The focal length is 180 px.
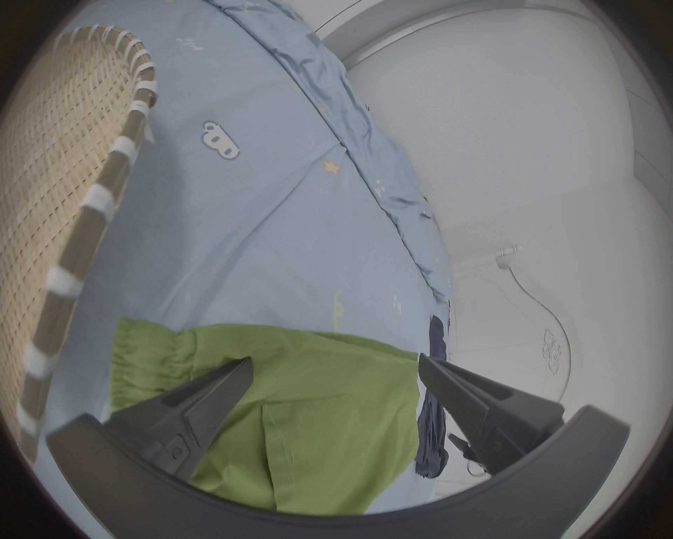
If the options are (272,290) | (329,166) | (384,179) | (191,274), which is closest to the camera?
(191,274)

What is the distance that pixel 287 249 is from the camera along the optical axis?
187 mm

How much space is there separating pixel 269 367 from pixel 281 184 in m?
0.19

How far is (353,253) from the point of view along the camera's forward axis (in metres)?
0.29

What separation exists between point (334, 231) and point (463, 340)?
102.3cm

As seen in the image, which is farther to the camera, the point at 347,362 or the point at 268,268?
the point at 347,362

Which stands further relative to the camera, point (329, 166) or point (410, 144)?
point (410, 144)

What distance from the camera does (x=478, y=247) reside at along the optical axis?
118.6 centimetres

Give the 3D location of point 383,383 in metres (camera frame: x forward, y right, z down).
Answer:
(0.246, 0.072, 0.174)

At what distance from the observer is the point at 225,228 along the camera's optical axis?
0.449 feet

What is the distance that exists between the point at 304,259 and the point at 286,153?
147mm

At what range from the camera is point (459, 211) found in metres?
1.40

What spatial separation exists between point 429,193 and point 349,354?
1582 millimetres

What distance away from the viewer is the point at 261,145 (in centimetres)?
18.4

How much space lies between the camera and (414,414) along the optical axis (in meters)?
0.32

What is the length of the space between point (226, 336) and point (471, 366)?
42.81 inches

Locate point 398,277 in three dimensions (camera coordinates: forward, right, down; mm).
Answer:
(427, 151, 18)

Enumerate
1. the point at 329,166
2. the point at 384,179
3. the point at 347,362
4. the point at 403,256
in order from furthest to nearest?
the point at 403,256 > the point at 384,179 > the point at 329,166 > the point at 347,362

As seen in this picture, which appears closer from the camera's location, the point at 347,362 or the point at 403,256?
the point at 347,362

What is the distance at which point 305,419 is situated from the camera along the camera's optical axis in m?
0.13

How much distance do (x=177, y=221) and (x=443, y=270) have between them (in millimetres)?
815

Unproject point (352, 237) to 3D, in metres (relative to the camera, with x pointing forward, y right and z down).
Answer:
(0.297, 0.027, -0.053)

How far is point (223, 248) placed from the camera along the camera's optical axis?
0.13m
